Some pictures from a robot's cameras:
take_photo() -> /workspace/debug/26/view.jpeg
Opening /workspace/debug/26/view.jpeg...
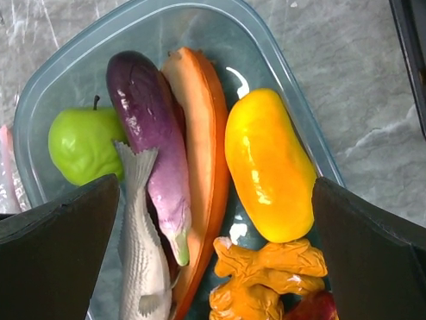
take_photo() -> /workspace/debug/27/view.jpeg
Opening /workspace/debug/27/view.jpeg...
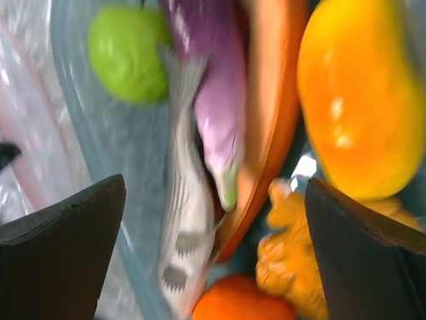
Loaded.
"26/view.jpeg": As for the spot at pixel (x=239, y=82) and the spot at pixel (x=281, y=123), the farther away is the spot at pixel (x=239, y=82).
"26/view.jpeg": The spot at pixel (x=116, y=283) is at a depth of 389 mm.
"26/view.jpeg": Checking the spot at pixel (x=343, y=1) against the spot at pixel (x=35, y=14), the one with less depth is the spot at pixel (x=343, y=1).
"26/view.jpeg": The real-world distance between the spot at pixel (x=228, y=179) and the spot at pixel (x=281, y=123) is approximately 71 mm.
